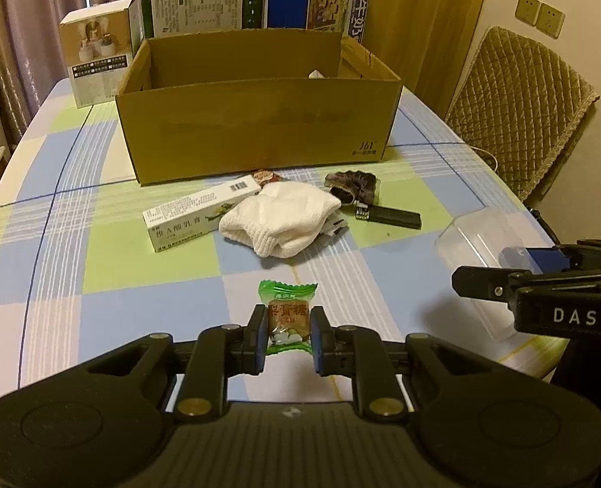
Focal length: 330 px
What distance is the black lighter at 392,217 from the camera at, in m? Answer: Approximately 0.377 meters.
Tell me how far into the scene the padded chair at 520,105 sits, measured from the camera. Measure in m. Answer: Estimated at 0.733 meters.
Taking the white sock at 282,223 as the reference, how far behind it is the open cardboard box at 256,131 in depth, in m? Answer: About 0.068 meters.
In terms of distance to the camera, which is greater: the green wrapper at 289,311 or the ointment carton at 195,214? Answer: Looks like the ointment carton.
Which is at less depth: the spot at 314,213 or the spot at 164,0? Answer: That's the spot at 314,213.
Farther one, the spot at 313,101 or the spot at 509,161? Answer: I'd go with the spot at 509,161.
